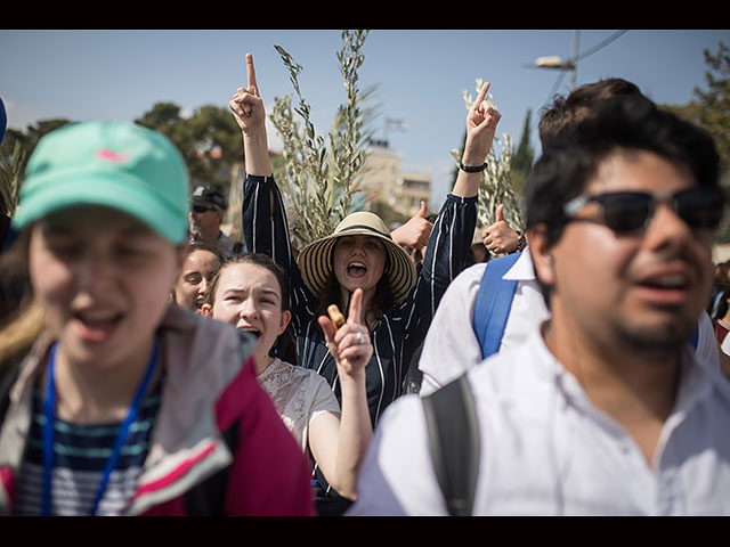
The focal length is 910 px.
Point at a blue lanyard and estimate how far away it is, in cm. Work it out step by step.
Location: (118, 442)
Edges: (42, 513), (156, 342)
Span in the image = √((156 − 42)² + (513 − 342)²) = 206 px
True span ≈ 25.5 cm
Depth = focal length × true span ÷ span in the image = 910 × 25.5 ÷ 206 = 112.6 cm
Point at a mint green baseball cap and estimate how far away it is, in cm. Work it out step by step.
Location: (108, 177)
Edges: (26, 168), (188, 184)
Span in the image = √((188 − 26)² + (184 − 168)²) = 163 px
True span ≈ 19.9 cm
Depth = focal length × true span ÷ span in the image = 910 × 19.9 ÷ 163 = 111.1 cm
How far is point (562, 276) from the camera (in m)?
1.20
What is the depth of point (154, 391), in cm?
117.3
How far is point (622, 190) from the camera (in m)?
1.15
